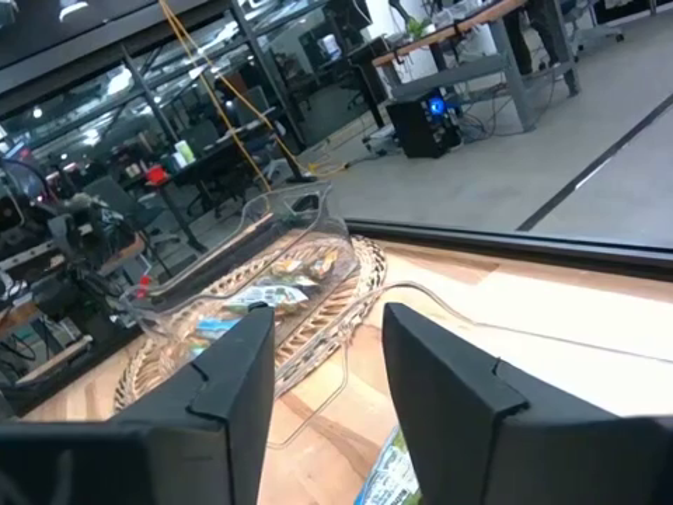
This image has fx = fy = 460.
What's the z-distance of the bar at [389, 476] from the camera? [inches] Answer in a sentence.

Measured from the camera, the bar at [389, 476] is 10.0 inches away.

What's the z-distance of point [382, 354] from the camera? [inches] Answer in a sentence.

Measured from the camera, point [382, 354] is 15.9 inches away.

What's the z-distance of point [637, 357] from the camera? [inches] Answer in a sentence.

Measured from the camera, point [637, 357] is 11.6 inches away.

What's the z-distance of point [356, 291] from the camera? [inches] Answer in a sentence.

Measured from the camera, point [356, 291] is 20.2 inches away.

